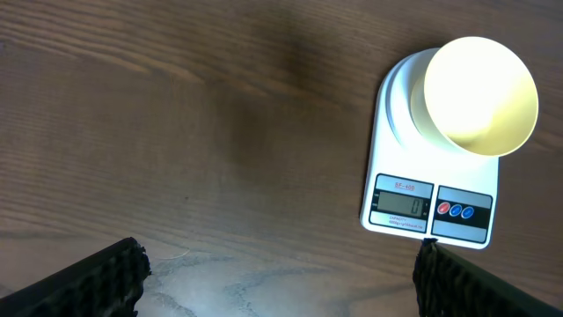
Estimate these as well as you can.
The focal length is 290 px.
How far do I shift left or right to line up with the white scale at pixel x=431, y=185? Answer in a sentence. Relative to the jaws, the side-to-side position of the white scale is 162 mm right.
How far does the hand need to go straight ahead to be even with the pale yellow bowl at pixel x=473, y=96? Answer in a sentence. Moving straight along its axis, the tool tip reaches the level of the pale yellow bowl after 237 mm.
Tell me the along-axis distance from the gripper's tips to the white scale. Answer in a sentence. Depth-wise, along the approach, the white scale lies in front of the fingers by 197 mm.
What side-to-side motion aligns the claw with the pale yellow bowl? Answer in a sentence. The horizontal offset in the image from the tool tip to the pale yellow bowl is 207 mm right.
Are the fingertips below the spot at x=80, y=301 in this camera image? No.
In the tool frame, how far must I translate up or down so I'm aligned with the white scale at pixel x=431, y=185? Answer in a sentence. In gripper coordinates, the vertical correction needed to align with the white scale at pixel x=431, y=185 is 91 mm down.
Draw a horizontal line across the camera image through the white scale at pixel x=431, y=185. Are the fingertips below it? Yes.
